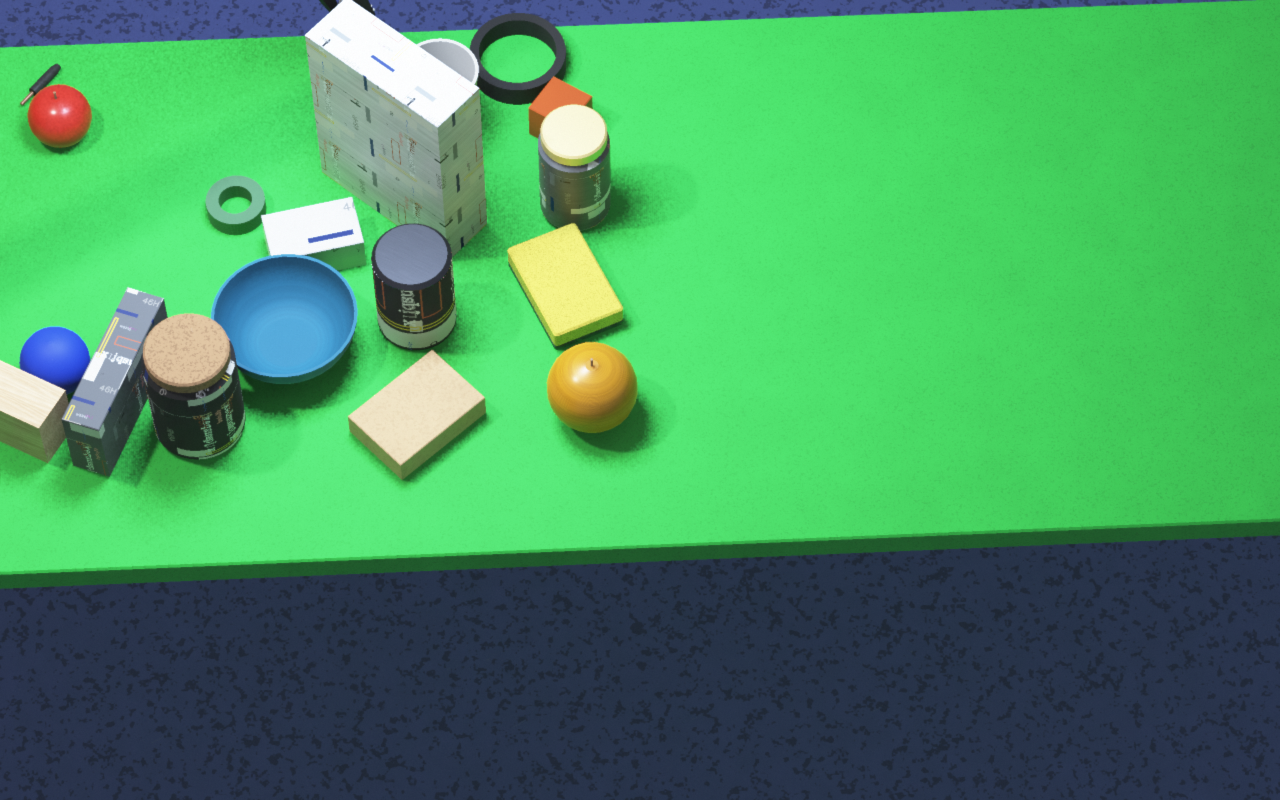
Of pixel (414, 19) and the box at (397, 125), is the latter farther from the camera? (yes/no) no
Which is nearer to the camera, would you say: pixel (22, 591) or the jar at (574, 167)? jar at (574, 167)
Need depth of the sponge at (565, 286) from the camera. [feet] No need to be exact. 11
